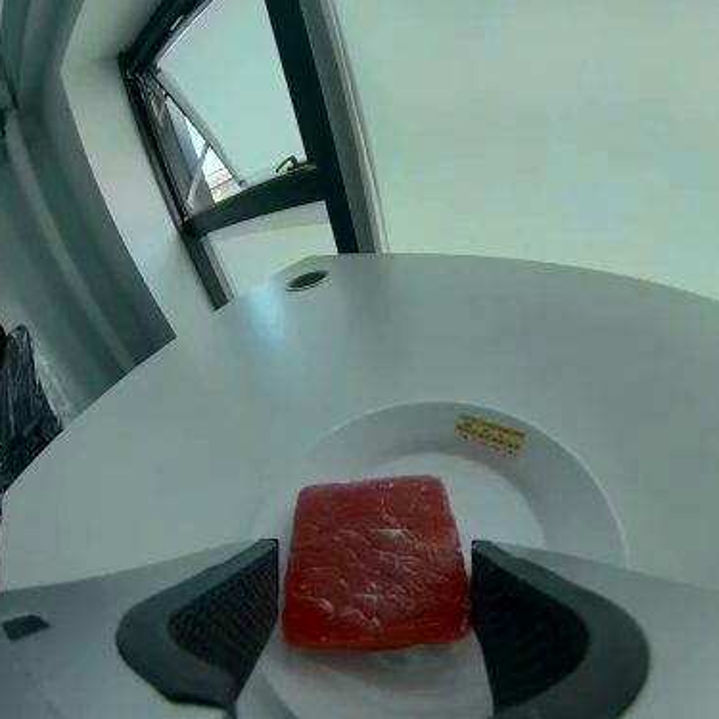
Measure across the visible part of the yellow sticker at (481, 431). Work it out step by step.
Actual span: about 3.4 cm
Opposite edges: (457, 424), (521, 443)
Span in pixels = sqrt((521 - 457)^2 + (443 - 424)^2) = 67 px
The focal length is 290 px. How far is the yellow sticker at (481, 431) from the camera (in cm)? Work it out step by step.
Distance = focal length * actual span / span in pixels = 290 * 3.4 / 67 = 14.7 cm
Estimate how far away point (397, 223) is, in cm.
71.3
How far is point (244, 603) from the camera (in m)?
0.068
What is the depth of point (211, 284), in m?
1.256
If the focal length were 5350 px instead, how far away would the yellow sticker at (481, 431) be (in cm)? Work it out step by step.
Distance = focal length * actual span / span in pixels = 5350 * 3.4 / 67 = 271.5 cm
